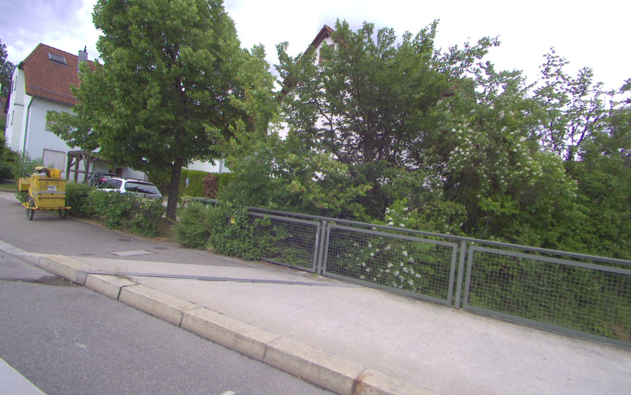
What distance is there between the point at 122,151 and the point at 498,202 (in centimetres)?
999

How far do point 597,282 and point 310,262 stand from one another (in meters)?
7.61

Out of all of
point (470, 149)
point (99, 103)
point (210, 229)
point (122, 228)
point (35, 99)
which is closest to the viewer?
point (470, 149)

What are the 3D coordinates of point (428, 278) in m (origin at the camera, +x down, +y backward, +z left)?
(1.89, -8.20, -2.72)

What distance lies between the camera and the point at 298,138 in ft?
24.5

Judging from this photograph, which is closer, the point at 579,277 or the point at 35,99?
the point at 579,277

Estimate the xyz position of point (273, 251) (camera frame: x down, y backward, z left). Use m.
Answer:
(1.07, -6.96, 0.86)

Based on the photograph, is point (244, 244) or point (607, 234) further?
point (607, 234)

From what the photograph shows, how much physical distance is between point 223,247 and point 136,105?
4149 millimetres

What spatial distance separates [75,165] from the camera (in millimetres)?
26535

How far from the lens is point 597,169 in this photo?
31.1 ft

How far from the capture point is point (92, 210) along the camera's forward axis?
34.7ft

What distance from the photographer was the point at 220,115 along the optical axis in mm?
9862

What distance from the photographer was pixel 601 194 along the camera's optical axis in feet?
30.1

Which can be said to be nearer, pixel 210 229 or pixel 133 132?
pixel 210 229

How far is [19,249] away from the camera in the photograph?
6.67m

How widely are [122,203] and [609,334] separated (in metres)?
13.4

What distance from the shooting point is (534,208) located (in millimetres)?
8091

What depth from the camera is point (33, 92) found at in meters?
24.3

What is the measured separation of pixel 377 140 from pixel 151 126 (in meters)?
6.53

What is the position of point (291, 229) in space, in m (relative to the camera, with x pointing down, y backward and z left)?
(0.67, -7.48, 0.53)

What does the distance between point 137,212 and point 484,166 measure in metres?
8.94

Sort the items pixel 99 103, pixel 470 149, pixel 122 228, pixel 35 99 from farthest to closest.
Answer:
1. pixel 35 99
2. pixel 122 228
3. pixel 99 103
4. pixel 470 149
